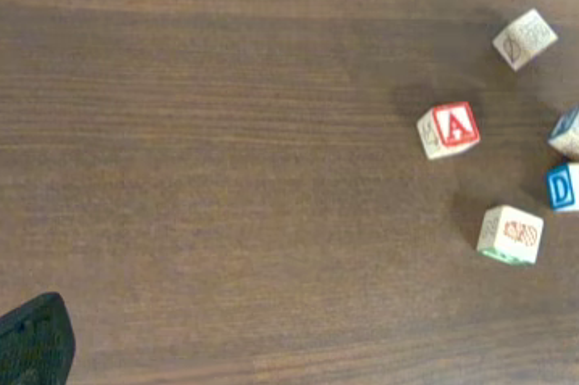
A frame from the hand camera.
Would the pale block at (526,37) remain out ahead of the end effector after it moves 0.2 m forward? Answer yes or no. yes
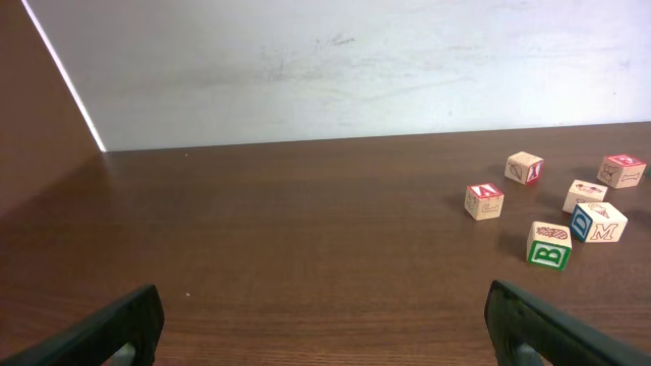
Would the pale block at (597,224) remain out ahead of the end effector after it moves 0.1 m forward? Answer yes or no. yes
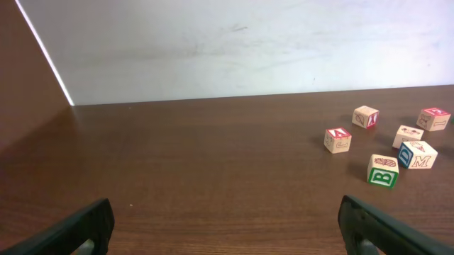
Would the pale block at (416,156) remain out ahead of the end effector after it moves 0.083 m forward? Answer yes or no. yes
